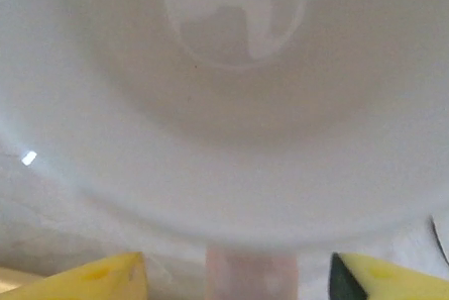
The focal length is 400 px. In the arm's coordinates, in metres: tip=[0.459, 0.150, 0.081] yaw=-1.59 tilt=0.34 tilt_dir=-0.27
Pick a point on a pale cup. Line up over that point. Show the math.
Pale cup: at (232, 11)
Going straight down, the gripper lands at: (223, 193)
Offset right in the picture ≈ 0.004 m
Offset up in the picture ≈ 0.068 m
Picture right, in the arm's axes = (cos(yaw), sin(yaw)) = (cos(-1.59), sin(-1.59)) = (-0.019, -1.000)
Picture up, in the arm's axes = (-sin(yaw), cos(yaw)) = (1.000, -0.019)
Move = offset right · picture right + offset up · picture up = 0.004 · (-0.019, -1.000) + 0.068 · (1.000, -0.019) = (0.068, -0.005) m
New position = tip + move = (0.459, 0.150) + (0.068, -0.005) = (0.527, 0.145) m
Length of the move = √(0.068² + (-0.005)²) = 0.068 m
Lined up to begin with (within 0.02 m)? 0.068 ≥ 0.02, so no
